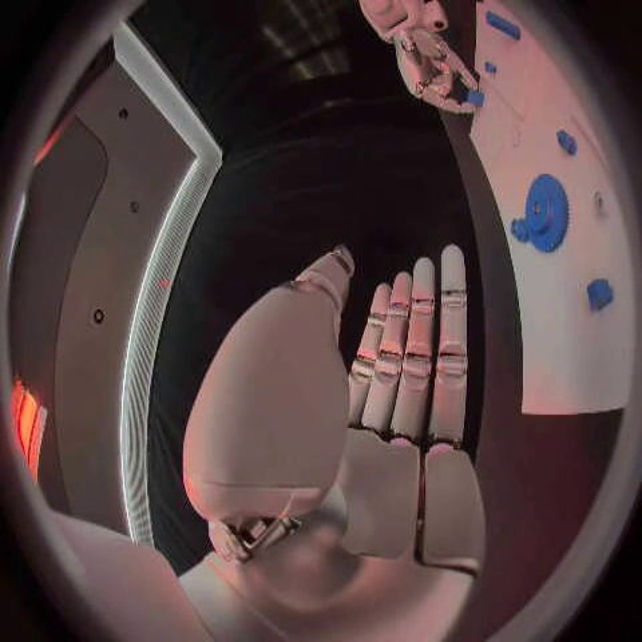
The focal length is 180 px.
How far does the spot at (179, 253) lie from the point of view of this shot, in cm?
97.7 cm
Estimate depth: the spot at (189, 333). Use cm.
74.4 cm
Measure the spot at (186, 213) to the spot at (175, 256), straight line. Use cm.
27.4 cm
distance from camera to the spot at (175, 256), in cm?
95.6 cm
